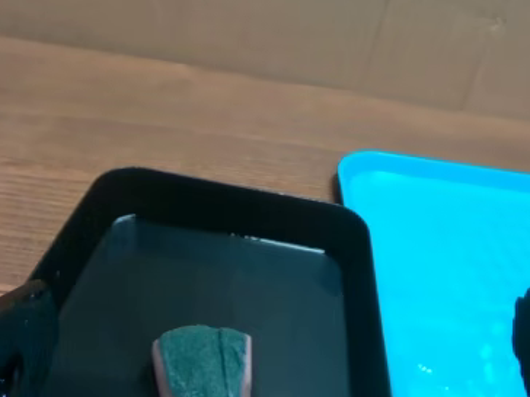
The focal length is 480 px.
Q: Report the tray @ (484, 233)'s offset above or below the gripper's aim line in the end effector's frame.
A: It's 0.181m down in the gripper's frame.
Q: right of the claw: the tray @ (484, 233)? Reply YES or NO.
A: YES
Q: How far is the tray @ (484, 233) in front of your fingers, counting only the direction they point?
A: I'd say 0.262m.
